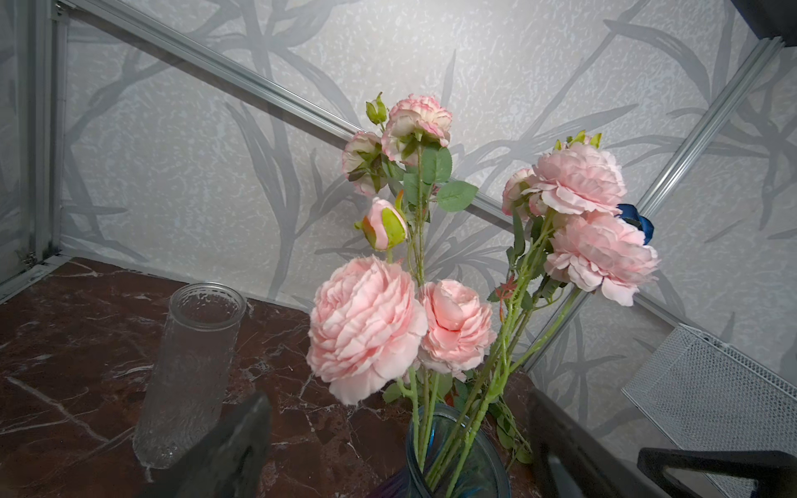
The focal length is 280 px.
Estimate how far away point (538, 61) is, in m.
0.56
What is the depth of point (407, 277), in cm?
16.3
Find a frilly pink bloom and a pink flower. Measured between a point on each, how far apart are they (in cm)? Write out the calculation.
Frilly pink bloom: at (369, 325), depth ≈ 13.7 cm
Pink flower: at (458, 339), depth ≈ 20.5 cm
Difference across the image ≈ 6.4 cm
Depth difference = 20.5 - 13.7 = 6.8 cm
Distance = √(difference across the image² + depth difference²) = √(6.4² + 6.8²) = 9.3 cm
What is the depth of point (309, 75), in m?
0.49
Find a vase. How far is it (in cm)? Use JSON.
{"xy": [482, 481], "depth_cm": 25.8}
